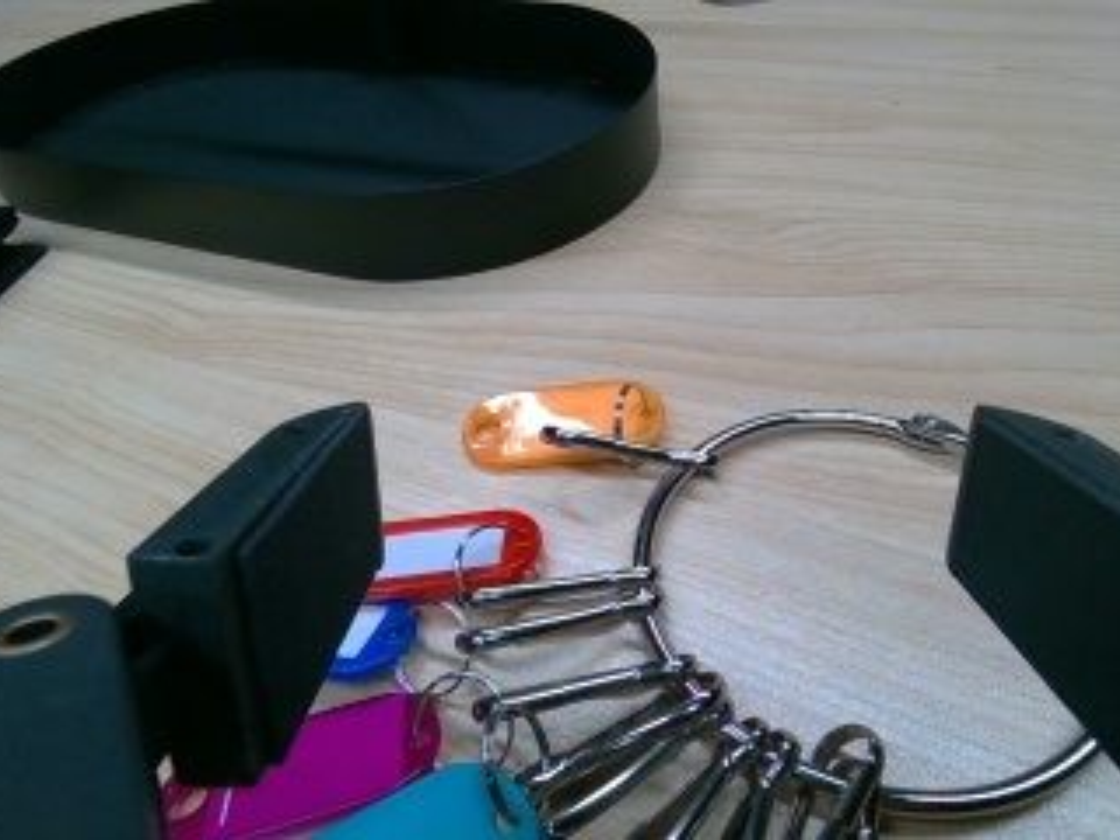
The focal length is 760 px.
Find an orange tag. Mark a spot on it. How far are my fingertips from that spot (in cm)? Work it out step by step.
Where the fingertips would meet: pixel (664, 464), depth ~ 11.2 cm
Orange tag: pixel (617, 411), depth ~ 17.4 cm
Ahead = object depth - fingertip depth = 17.4 - 11.2 = 6.2 cm
Right of the fingertips ~ -0.6 cm
Down from the fingertips ~ -0.8 cm
Distance = sqrt(ahead**2 + right**2 + down**2) = sqrt(6.2**2 + (-0.6)**2 + (-0.8)**2) = 6.3 cm
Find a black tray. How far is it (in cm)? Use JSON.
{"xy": [407, 138], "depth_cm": 30.4}
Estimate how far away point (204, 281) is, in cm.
24.5
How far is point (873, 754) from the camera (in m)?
0.117
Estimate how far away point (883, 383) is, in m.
0.184
